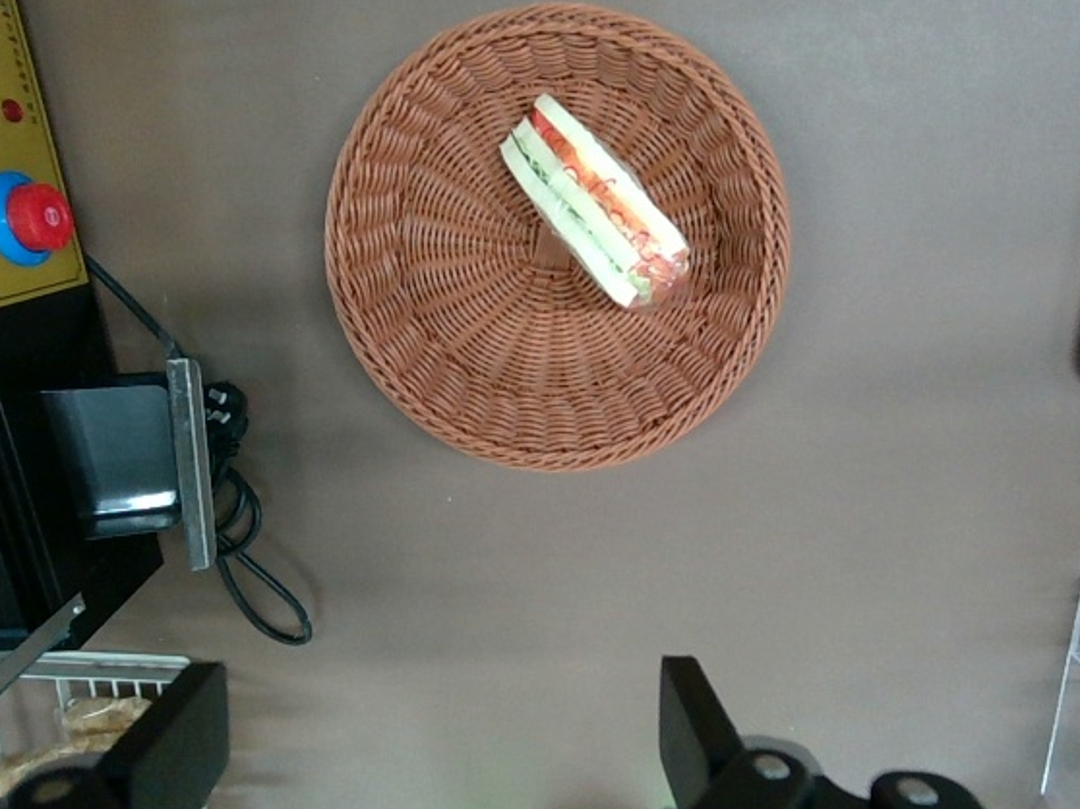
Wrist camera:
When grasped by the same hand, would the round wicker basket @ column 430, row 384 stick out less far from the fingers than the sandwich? no
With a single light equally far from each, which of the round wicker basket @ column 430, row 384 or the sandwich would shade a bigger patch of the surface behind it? the round wicker basket
